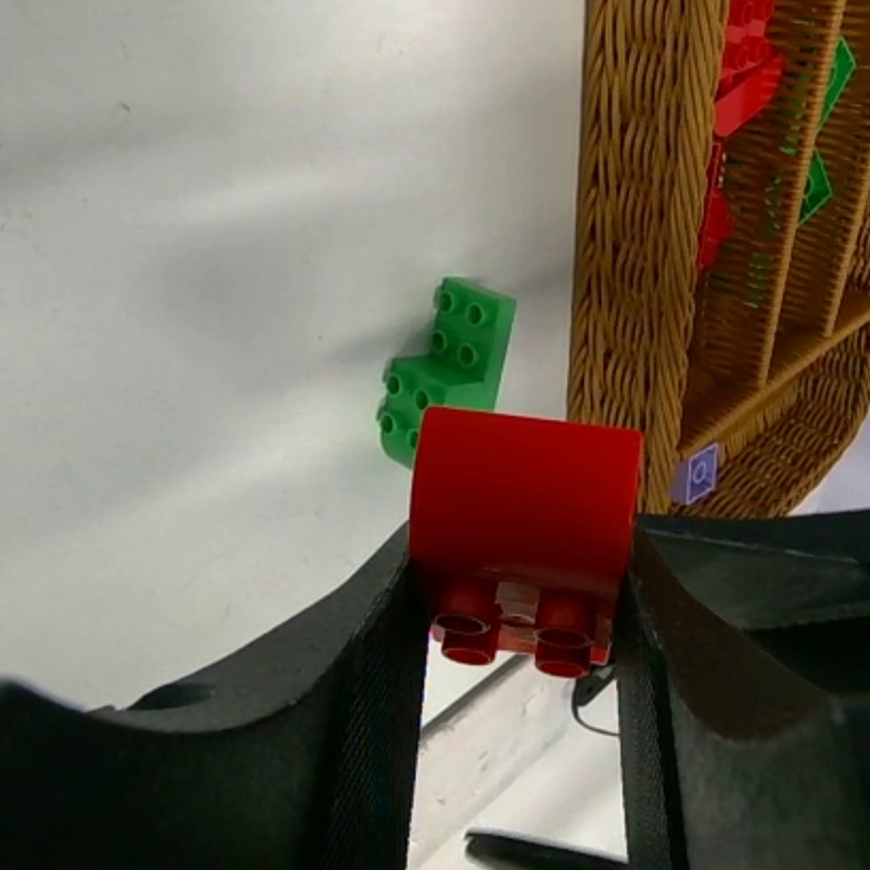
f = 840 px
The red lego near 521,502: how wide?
0.032 metres
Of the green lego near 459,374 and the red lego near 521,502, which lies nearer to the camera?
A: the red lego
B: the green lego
A
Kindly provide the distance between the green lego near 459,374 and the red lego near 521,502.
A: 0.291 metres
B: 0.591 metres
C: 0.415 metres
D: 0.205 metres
D
